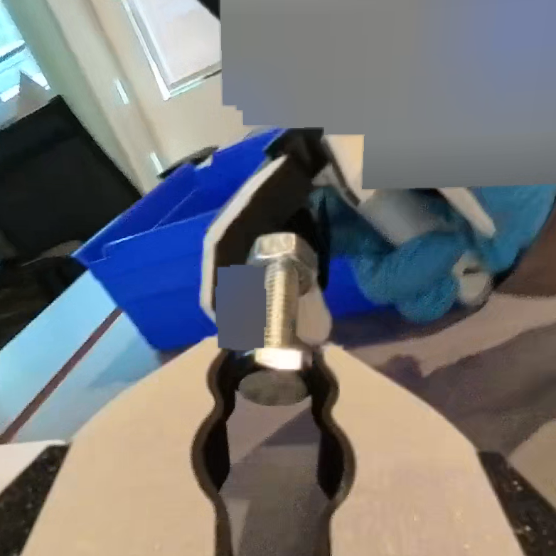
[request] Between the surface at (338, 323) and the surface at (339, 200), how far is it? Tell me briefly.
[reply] The distance of the surface at (339, 200) from the surface at (338, 323) is about 0.16 meters.
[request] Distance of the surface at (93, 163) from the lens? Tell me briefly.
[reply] From where the picture was taken, the surface at (93, 163) is about 1.85 meters away.
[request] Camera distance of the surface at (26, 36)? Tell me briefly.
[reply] From the lens, the surface at (26, 36) is about 4.29 meters away.
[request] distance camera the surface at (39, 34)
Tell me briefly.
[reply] From the lens, the surface at (39, 34) is about 4.31 meters away.
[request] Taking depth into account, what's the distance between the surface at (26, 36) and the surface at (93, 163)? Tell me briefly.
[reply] The surface at (26, 36) and the surface at (93, 163) sit about 2.97 meters from each other.
